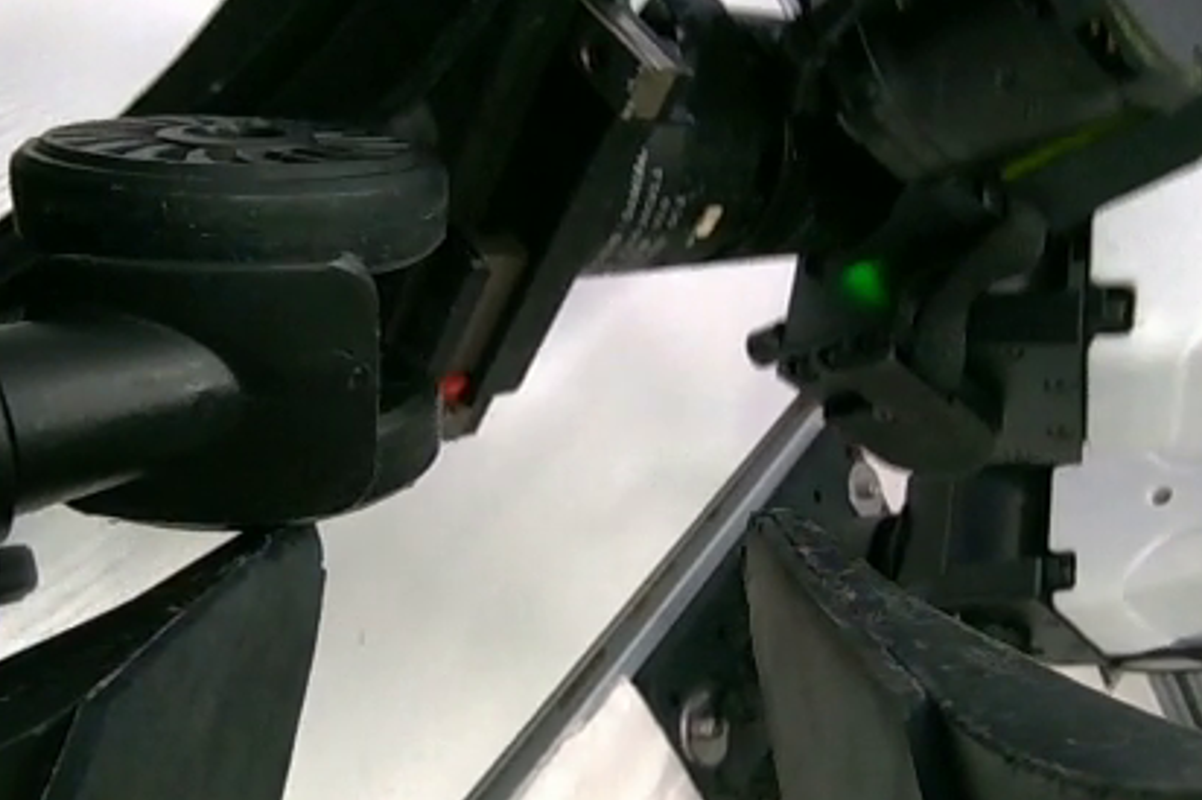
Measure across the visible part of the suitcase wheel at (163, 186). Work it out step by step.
Actual size ≈ 4.8 cm
Edges: (12, 177), (443, 203)
Size in pixels = sqrt((443 - 12)^2 + (203 - 177)^2) = 432 px
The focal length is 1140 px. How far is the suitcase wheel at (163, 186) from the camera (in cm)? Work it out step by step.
Distance = focal length * actual size / size in pixels = 1140 * 4.8 / 432 = 12.7 cm
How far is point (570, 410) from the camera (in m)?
0.445
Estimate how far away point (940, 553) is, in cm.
41.7
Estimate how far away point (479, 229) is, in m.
0.192
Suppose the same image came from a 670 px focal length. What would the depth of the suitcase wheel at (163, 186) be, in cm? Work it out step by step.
Distance = focal length * actual size / size in pixels = 670 * 4.8 / 432 = 7.4 cm
